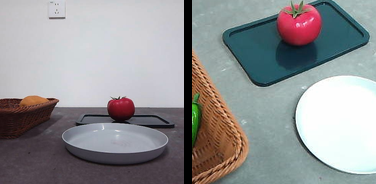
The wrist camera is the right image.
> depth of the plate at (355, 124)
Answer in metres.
About 0.494 metres from the camera.
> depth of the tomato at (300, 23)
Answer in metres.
About 0.549 metres from the camera.
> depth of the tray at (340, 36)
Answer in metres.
About 0.627 metres from the camera.
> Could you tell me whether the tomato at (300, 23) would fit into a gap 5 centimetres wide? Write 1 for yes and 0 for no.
0
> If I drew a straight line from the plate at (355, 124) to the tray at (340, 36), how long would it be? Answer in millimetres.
Around 217 millimetres.
